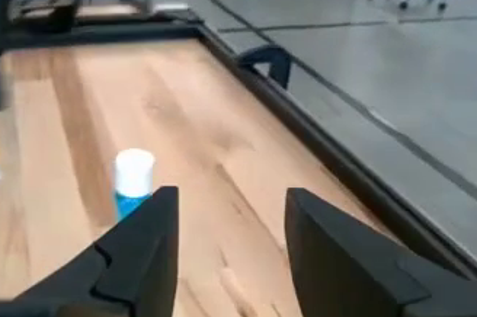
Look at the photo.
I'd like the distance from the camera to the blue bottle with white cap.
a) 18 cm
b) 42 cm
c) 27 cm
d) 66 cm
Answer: c) 27 cm
